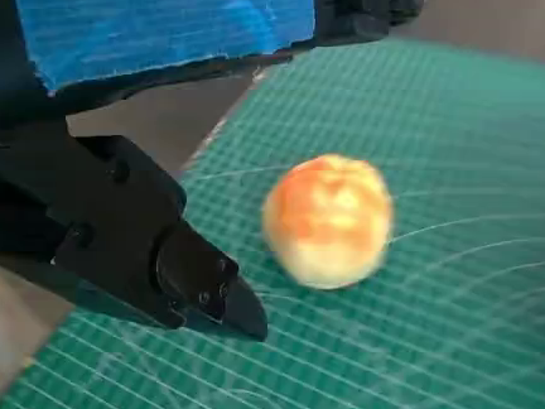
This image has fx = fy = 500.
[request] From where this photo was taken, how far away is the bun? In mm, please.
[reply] 263
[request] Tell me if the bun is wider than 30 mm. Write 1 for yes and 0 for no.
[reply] 1
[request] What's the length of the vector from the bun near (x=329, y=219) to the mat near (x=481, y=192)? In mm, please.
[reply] 116
